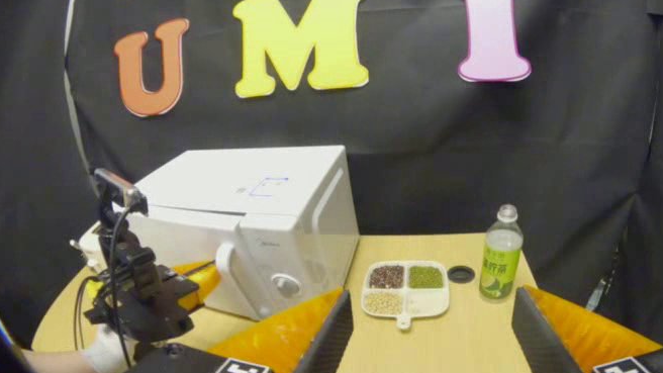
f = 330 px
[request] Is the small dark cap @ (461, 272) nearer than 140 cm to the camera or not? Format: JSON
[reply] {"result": true}
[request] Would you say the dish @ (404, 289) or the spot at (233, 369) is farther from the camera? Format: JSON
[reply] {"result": "dish @ (404, 289)"}
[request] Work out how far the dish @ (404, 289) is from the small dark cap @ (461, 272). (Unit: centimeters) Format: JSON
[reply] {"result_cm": 12.2}
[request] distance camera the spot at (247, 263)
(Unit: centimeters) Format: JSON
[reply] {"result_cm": 45.3}
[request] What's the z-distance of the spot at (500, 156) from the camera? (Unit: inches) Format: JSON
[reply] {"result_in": 27.5}
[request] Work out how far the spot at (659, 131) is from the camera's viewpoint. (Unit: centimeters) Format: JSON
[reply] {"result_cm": 46.6}
